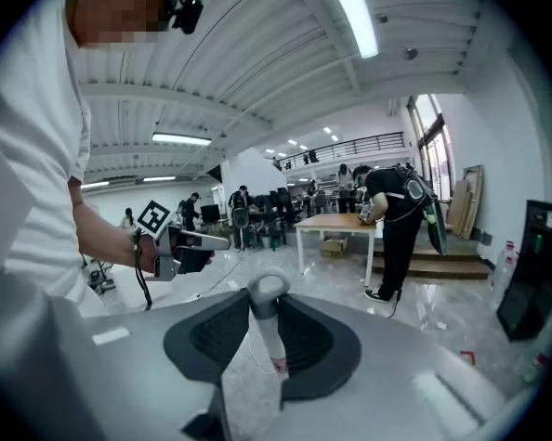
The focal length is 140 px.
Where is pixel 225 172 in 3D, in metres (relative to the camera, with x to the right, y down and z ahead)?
(-1.664, -1.614, 4.376)

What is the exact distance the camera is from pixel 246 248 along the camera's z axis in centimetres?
343.1

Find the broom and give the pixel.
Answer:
[270,333]

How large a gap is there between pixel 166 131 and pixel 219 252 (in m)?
3.05

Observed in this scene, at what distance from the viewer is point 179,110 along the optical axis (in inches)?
68.82

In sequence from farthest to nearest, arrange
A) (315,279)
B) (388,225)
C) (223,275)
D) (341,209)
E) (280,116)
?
(341,209) → (280,116) → (223,275) → (315,279) → (388,225)

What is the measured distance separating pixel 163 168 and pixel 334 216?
5571 mm

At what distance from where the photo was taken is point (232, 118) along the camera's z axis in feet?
7.05

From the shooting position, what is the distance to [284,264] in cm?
244.1

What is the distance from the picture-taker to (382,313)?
1046 millimetres

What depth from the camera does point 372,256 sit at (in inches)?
56.07

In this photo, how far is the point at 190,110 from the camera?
183.7 centimetres

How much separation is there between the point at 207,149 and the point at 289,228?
330.6 centimetres

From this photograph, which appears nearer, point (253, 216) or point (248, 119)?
point (248, 119)

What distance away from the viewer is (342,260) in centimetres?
227.0

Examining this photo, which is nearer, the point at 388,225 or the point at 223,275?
the point at 388,225

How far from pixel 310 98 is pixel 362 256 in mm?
2990

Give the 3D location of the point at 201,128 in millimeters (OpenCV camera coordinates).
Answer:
(-1579, -2000, 2497)
